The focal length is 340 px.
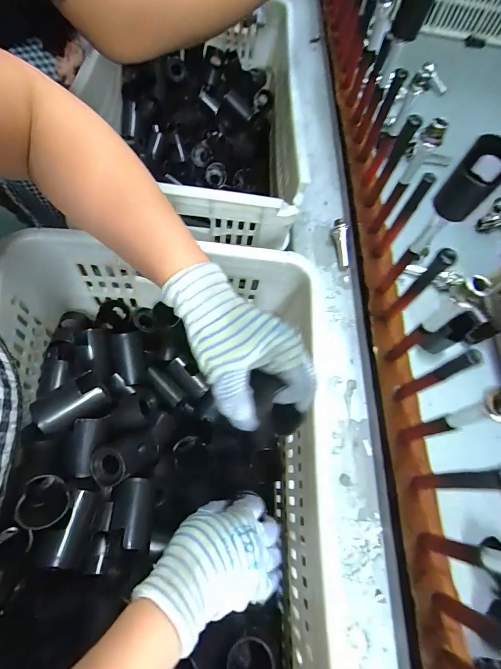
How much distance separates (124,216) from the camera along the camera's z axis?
27.1cm

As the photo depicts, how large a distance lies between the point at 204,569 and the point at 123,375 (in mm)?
234

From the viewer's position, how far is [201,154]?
73.0 cm

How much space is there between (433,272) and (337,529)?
0.30m

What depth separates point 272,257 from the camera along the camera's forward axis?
1.290 feet

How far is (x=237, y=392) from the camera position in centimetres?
25.0

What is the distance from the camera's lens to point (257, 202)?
0.43m

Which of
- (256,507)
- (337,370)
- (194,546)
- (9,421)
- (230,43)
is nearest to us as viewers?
(9,421)

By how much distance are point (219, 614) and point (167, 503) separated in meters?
0.12

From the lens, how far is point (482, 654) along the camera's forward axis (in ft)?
1.11

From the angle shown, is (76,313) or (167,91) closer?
(76,313)

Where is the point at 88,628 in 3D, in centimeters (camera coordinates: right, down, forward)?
(-14.7, 26.7, 30.9)

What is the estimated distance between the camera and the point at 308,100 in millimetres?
713

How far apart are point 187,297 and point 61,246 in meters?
0.20

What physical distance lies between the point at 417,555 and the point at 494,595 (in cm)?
9.3

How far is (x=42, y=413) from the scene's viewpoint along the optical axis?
0.33 meters

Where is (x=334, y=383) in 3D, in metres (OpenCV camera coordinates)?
(0.112, 0.066, 0.450)

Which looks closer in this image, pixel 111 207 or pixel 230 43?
pixel 111 207

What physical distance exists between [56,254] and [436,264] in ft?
1.36

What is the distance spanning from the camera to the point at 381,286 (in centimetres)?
48.1

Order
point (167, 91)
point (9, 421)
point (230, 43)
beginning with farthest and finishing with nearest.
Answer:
1. point (230, 43)
2. point (167, 91)
3. point (9, 421)

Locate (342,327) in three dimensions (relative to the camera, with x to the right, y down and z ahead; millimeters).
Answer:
(132, -10, 485)

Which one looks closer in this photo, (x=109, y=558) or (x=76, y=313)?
(x=109, y=558)
